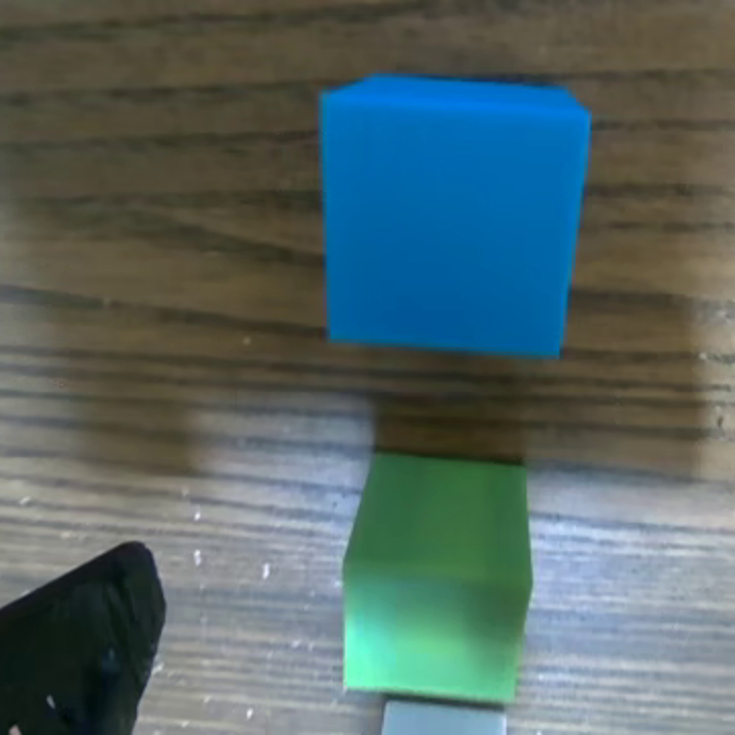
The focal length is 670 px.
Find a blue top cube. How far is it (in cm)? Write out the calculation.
Location: (454, 156)
Opposite edges: (325, 205), (576, 224)
Size in the image = √((576 − 325)² + (224 − 205)²) = 252 px
Real size ≈ 2.6 cm
Distance = focal length × real size ÷ size in the image = 670 × 2.6 ÷ 252 = 6.9 cm
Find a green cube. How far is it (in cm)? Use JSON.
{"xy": [435, 562], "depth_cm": 9.3}
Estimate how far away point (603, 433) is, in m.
0.111
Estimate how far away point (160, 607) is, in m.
0.099
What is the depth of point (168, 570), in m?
0.128
